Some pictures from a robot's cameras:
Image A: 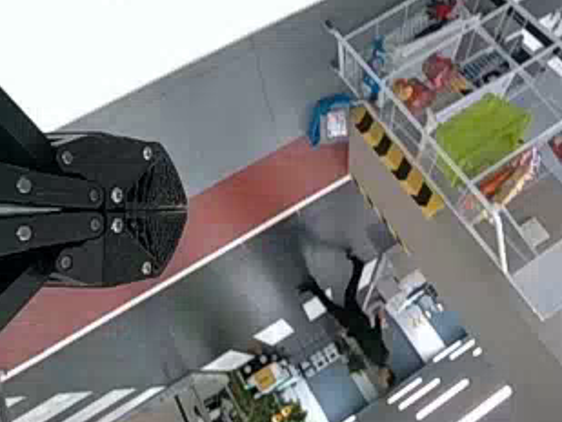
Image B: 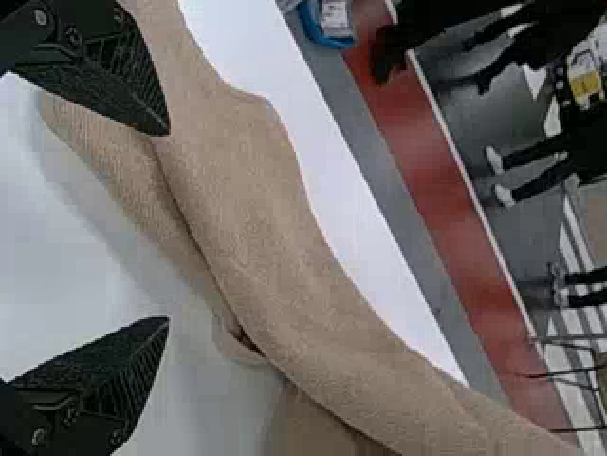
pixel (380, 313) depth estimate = 0.4 m.
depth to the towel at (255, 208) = 0.3 m.
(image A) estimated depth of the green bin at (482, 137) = 1.4 m.
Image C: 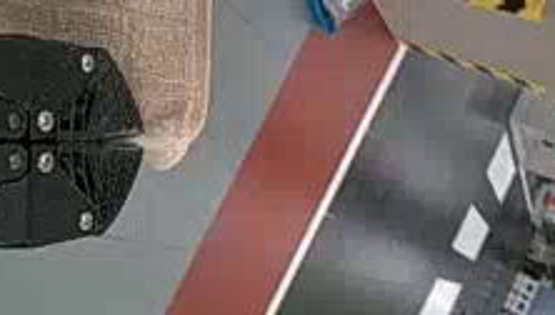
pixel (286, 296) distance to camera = 3.0 m.
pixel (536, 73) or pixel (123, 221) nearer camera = Pixel (123, 221).
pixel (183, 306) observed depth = 2.2 m.
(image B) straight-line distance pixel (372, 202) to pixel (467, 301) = 2.3 m.
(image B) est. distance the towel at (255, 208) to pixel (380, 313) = 0.2 m.
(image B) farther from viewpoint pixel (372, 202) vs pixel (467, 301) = Pixel (467, 301).
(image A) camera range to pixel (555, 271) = 1.4 m.
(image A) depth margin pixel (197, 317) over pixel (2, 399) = 1.4 m.
